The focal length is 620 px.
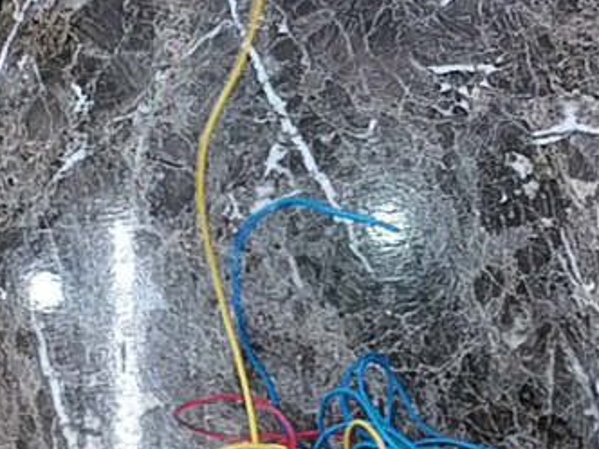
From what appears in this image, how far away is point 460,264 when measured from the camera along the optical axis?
290mm

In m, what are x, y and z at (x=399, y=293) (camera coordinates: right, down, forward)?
(0.047, 0.032, 0.288)

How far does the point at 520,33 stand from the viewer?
34.9cm

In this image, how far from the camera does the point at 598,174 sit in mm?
300

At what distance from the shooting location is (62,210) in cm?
33.6

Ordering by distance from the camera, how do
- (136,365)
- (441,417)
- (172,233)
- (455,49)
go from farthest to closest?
(455,49) > (172,233) > (136,365) > (441,417)

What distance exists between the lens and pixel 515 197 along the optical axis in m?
0.301

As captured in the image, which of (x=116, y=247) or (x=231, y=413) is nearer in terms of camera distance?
(x=231, y=413)

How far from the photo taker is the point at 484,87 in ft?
1.095

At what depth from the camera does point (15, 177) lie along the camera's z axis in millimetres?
351

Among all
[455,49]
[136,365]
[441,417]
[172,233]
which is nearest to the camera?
[441,417]

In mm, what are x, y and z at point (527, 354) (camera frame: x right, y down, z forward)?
(104, 59, 266)

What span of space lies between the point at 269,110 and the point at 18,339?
0.616 feet

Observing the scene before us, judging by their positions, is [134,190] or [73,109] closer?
[134,190]

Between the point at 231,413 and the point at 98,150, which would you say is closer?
the point at 231,413

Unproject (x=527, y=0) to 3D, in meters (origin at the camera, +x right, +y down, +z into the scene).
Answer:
(0.146, -0.142, 0.359)

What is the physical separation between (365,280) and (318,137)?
86 millimetres

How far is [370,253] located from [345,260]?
0.50 inches

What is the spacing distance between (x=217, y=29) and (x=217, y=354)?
0.209m

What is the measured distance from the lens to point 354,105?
0.339 metres

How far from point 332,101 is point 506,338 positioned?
0.160 m

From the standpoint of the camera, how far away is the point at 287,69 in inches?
14.07

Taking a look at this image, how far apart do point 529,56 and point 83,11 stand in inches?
12.05
